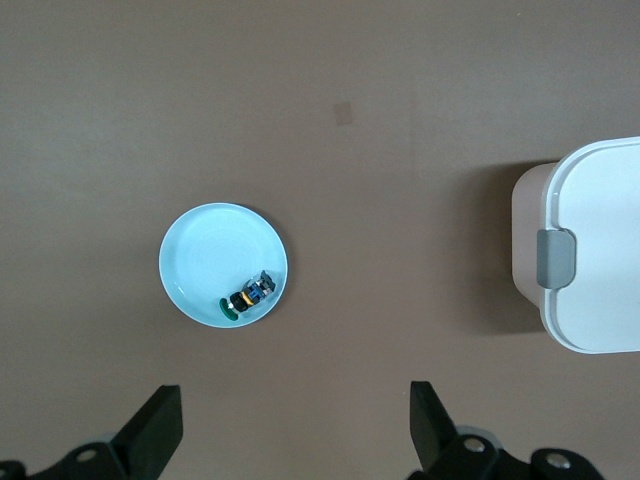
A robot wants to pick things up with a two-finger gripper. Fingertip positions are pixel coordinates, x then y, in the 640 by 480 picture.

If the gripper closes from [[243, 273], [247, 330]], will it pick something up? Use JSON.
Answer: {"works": true}

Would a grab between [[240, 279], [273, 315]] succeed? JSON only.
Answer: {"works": true}

